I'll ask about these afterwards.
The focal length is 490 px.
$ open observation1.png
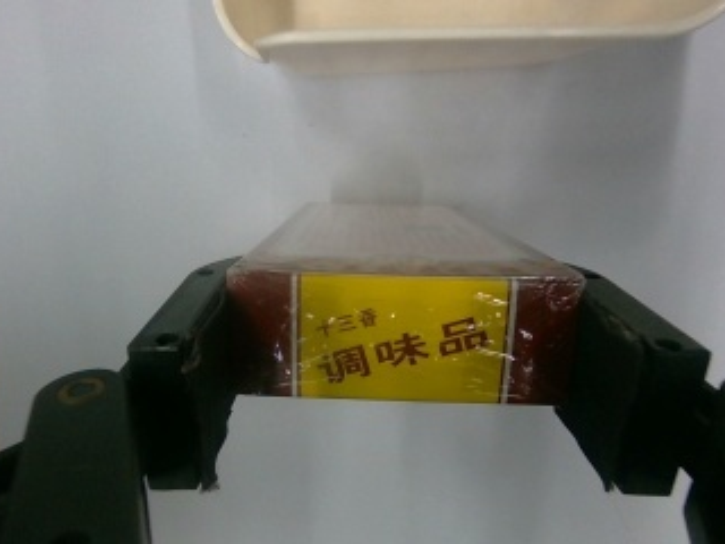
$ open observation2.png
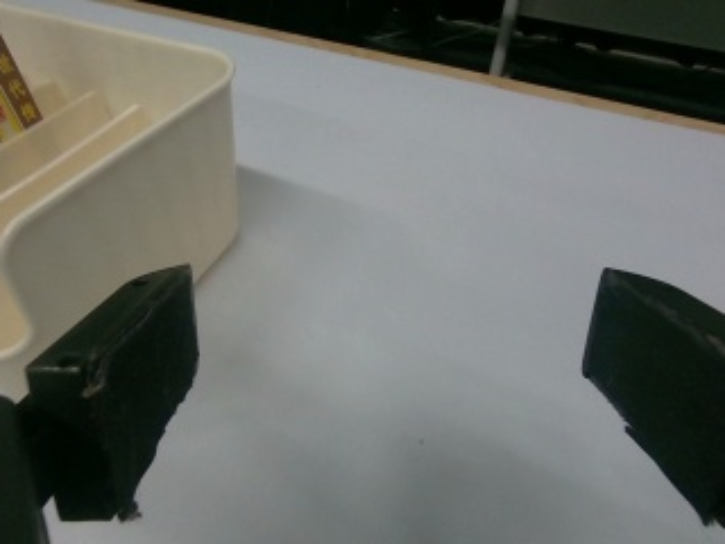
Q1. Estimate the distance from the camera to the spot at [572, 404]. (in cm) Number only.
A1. 20.3

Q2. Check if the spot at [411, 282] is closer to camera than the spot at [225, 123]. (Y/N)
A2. N.

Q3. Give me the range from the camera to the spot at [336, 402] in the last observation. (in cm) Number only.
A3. 19.9

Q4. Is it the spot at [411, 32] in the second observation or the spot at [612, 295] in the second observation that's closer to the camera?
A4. spot at [612, 295] in the second observation

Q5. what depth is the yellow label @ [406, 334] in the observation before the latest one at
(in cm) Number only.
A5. 7.3

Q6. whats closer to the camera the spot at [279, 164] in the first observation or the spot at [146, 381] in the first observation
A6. spot at [146, 381] in the first observation

